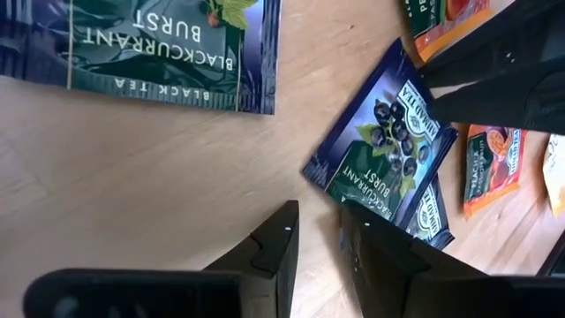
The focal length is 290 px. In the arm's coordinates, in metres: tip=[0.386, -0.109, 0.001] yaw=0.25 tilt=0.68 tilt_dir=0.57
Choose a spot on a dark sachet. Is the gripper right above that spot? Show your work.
Dark sachet: at (373, 164)
Where the gripper would land: (307, 210)
Offset right in the picture ≈ 0.031 m
Offset up in the picture ≈ 0.016 m
Picture right, in the arm's axes = (cos(yaw), sin(yaw)) = (cos(0.25), sin(0.25)) = (0.969, 0.247)
Picture up, in the arm's axes = (-sin(yaw), cos(yaw)) = (-0.247, 0.969)
Move = offset right · picture right + offset up · picture up = 0.031 · (0.969, 0.247) + 0.016 · (-0.247, 0.969) = (0.026, 0.023) m
Goal = tip + move = (0.386, -0.109) + (0.026, 0.023) = (0.412, -0.086) m
Length of the move = √(0.026² + 0.023²) = 0.035 m
Lined up (within 0.02 m)? 0.035 ≥ 0.02, so no
